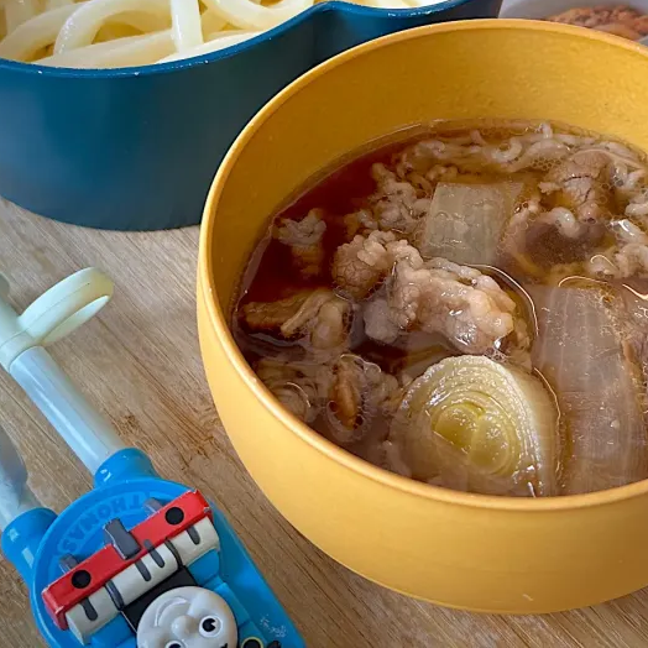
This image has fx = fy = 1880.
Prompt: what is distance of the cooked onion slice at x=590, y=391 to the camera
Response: ~370 millimetres

